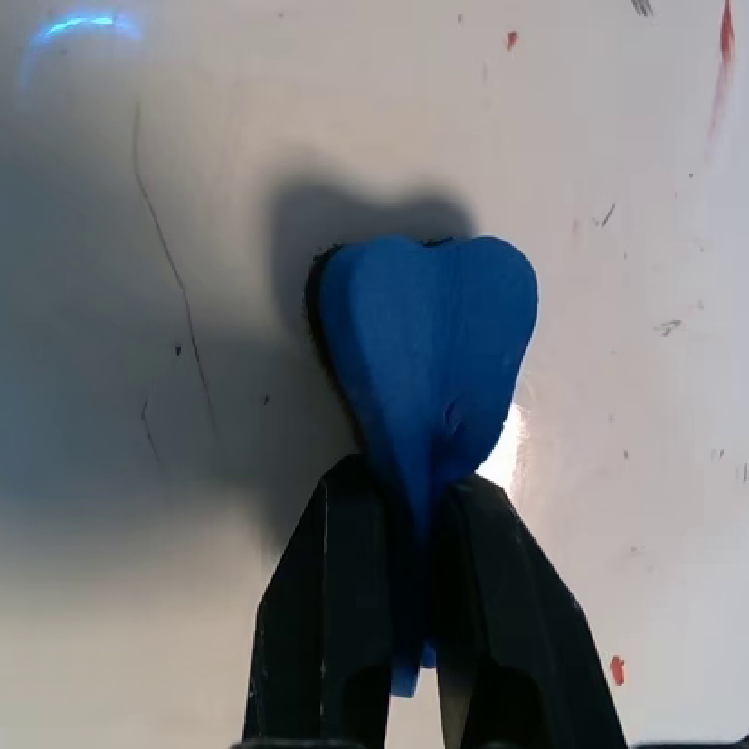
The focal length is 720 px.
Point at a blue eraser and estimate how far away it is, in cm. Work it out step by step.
Pixel: (426, 324)
Edges: (426, 245), (426, 655)
Apparent size = 655 - 245 = 410 px
Physical size ≈ 6.2 cm
Distance from the camera = focal length × physical size / apparent size = 720 × 6.2 / 410 = 10.9 cm
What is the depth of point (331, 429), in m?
0.132
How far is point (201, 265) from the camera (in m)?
0.112
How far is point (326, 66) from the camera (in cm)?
11.0
